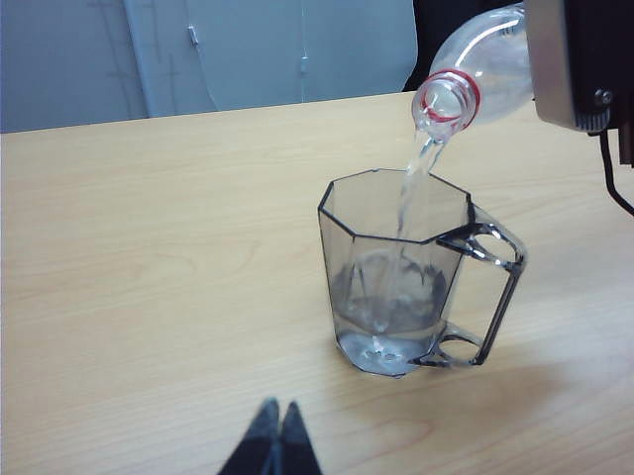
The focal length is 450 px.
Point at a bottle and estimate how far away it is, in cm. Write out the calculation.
Location: (478, 81)
Edges: (454, 32), (493, 119)
Size in the image = √((493 − 454)² + (119 − 32)²) = 95 px
Real size ≈ 5.2 cm
Depth = focal length × real size ÷ size in the image = 450 × 5.2 ÷ 95 = 24.6 cm
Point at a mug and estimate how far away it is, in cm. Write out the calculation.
Location: (390, 282)
Edges: (327, 281), (525, 253)
Size in the image = √((525 − 327)² + (281 − 253)²) = 200 px
Real size ≈ 10.0 cm
Depth = focal length × real size ÷ size in the image = 450 × 10.0 ÷ 200 = 22.5 cm
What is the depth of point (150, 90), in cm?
170.0
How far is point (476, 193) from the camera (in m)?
0.46
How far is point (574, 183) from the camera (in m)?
0.47
